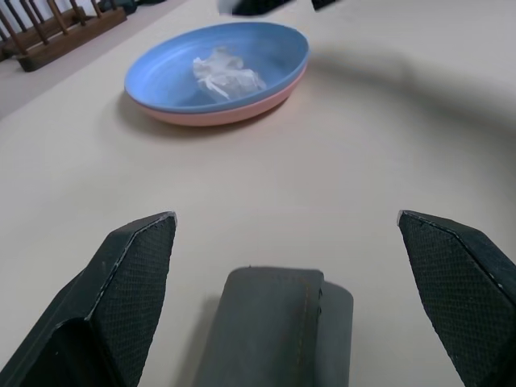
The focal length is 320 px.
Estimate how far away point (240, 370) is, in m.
0.12
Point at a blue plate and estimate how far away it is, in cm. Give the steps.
Pixel: (160, 80)
Edge pixels: (125, 84), (308, 52)
Span in pixels = √((308 - 125)² + (84 - 52)²) = 186 px
Actual span ≈ 19.1 cm
Distance = focal length × actual span / span in pixels = 320 × 19.1 / 186 = 32.9 cm
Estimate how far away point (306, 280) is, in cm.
14.3
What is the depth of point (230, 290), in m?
0.15
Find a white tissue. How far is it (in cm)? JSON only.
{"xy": [222, 76], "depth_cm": 28.1}
